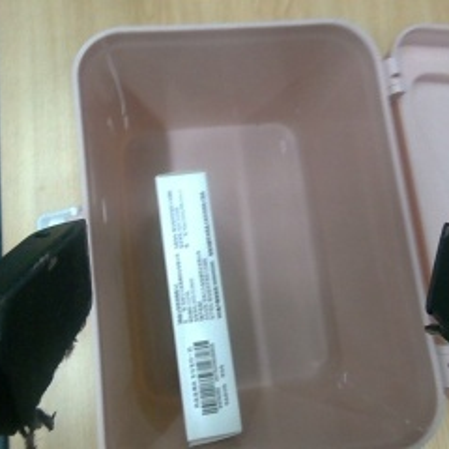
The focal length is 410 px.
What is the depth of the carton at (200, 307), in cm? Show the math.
Actual size ~ 2.9 cm
Endpoints: (170, 311), (224, 304)
Size in pixels = sqrt((224 - 170)**2 + (311 - 304)**2) = 54 px
Depth = focal length * actual size / size in pixels = 410 * 2.9 / 54 = 22.0 cm
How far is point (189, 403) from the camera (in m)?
0.21
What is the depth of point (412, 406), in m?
0.20
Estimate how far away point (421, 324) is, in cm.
19.6
